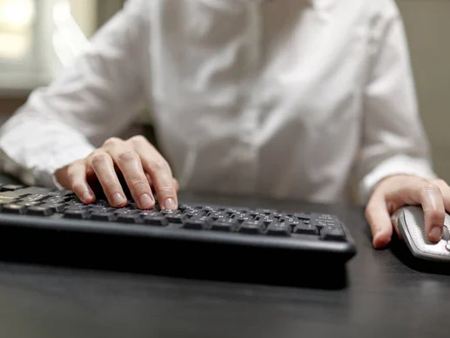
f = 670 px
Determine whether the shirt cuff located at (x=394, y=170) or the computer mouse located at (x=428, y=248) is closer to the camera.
computer mouse

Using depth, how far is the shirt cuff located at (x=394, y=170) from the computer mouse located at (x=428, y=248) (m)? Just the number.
0.261

